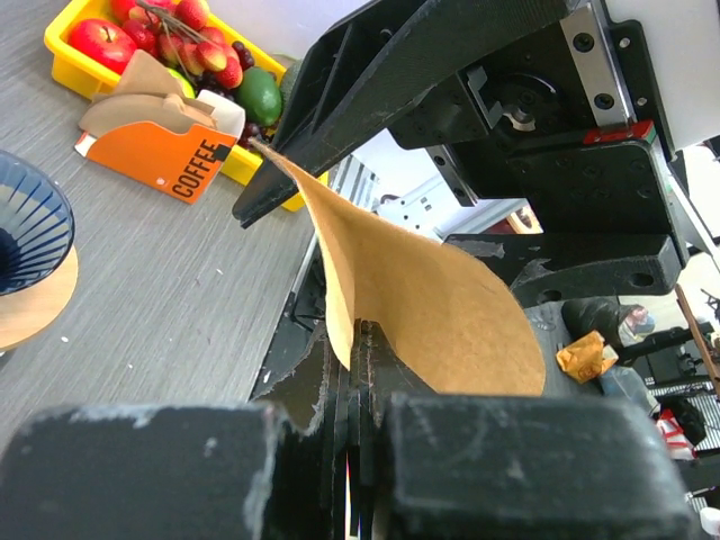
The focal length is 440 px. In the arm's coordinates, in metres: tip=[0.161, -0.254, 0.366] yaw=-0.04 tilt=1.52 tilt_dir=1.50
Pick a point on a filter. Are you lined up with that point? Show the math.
Filter: at (36, 213)
Spot straight below the gripper: (93, 487)
Error right in the image ≈ -0.112 m
Error up in the image ≈ 0.117 m
Image right, in the arm's axes = (cos(yaw), sin(yaw)) = (cos(-0.04), sin(-0.04)) = (0.999, -0.040)
Image up, in the arm's axes = (-sin(yaw), cos(yaw)) = (0.040, 0.999)
Move = error right · image right + error up · image up = -0.112 · (0.999, -0.040) + 0.117 · (0.040, 0.999) = (-0.107, 0.121) m
Goal = tip + move = (0.161, -0.254) + (-0.107, 0.121) = (0.054, -0.133) m
Length of the move = √((-0.107)² + 0.121²) = 0.162 m
Lined up (within 0.02 m)? 0.162 ≥ 0.02, so no
